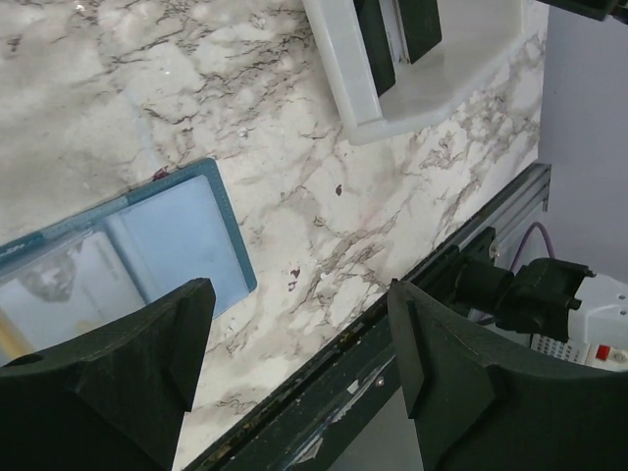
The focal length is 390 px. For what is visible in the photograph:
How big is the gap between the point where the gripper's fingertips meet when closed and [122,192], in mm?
128

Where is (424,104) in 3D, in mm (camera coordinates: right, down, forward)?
(77, -98, 277)

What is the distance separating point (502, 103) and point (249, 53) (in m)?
0.393

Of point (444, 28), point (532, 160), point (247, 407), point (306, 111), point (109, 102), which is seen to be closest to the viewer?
point (109, 102)

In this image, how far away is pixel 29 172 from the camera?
18.1 cm

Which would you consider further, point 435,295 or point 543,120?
point 543,120

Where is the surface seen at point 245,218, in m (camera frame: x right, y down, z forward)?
(-0.050, -0.016, 0.272)

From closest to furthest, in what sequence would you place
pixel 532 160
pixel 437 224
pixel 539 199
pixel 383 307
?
1. pixel 383 307
2. pixel 437 224
3. pixel 532 160
4. pixel 539 199

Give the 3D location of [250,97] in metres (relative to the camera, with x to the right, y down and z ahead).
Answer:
(-0.044, -0.093, 0.251)

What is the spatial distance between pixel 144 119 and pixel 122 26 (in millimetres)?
45

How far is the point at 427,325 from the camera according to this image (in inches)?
4.06

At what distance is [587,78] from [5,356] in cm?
72.5

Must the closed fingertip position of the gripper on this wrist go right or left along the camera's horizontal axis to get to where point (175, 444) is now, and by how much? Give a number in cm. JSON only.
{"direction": "left", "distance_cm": 3.5}

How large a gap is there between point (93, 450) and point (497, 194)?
603 millimetres

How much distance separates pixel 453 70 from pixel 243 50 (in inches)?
6.75

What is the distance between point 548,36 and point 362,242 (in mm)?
470

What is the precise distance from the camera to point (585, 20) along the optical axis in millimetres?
527

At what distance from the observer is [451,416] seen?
0.280ft

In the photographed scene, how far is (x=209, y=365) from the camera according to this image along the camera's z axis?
0.924 feet

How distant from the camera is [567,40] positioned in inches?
21.69

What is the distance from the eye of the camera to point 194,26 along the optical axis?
0.216 metres

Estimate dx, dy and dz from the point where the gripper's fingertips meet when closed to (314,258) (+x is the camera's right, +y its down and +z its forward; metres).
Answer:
(0.004, -0.003, 0.181)

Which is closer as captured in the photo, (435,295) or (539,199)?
(435,295)

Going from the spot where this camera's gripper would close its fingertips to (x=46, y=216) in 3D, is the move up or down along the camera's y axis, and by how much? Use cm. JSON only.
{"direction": "up", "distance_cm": 3.1}

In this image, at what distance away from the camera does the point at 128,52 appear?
0.645 ft

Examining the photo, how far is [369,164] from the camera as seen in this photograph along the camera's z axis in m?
0.349

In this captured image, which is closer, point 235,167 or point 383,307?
point 235,167
